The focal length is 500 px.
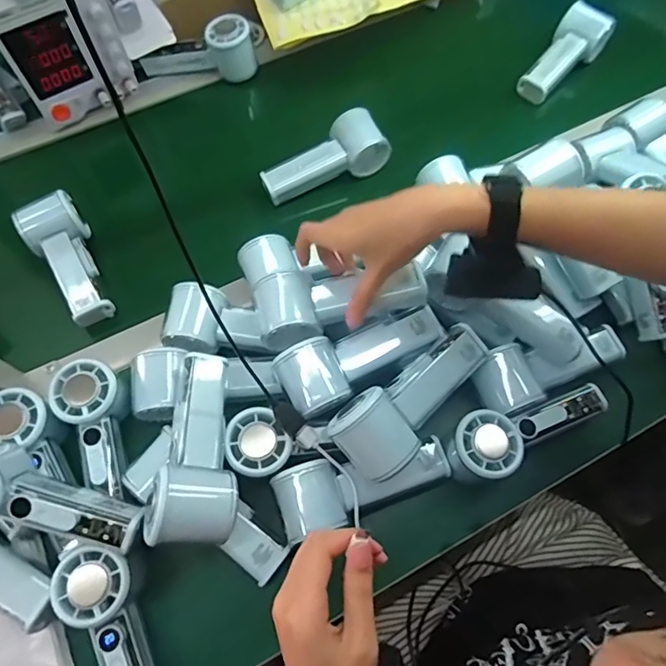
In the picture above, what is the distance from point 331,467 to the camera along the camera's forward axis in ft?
1.399

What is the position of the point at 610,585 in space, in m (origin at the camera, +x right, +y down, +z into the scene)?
(0.294, 0.267, 0.530)

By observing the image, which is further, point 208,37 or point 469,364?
point 208,37

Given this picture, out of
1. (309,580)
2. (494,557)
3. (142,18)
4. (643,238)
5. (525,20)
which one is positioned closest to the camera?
(309,580)

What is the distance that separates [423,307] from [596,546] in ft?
1.198

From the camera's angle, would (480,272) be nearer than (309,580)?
No

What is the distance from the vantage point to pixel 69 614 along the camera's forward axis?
37.2 cm

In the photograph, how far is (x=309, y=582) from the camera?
0.960 feet

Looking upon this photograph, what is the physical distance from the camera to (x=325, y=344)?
44.6cm

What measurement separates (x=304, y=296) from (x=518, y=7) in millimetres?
795

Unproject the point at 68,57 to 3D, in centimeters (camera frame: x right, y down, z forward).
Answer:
(-31.0, -32.3, 58.7)

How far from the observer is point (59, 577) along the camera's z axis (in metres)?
0.381

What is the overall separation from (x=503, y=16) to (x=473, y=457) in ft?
2.858

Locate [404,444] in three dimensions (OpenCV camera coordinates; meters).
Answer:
(0.057, 0.089, 0.401)

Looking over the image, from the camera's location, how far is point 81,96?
627 millimetres

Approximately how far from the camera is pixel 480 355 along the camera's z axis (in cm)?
43.6

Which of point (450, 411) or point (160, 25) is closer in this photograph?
point (450, 411)

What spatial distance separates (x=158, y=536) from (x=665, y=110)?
0.675 metres

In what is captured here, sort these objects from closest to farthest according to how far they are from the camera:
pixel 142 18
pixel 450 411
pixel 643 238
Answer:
1. pixel 643 238
2. pixel 450 411
3. pixel 142 18

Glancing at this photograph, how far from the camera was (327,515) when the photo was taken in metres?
0.412

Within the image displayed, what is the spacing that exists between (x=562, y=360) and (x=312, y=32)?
502 millimetres

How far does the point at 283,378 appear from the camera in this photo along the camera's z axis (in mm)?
440

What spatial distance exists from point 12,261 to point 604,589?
86.0 centimetres
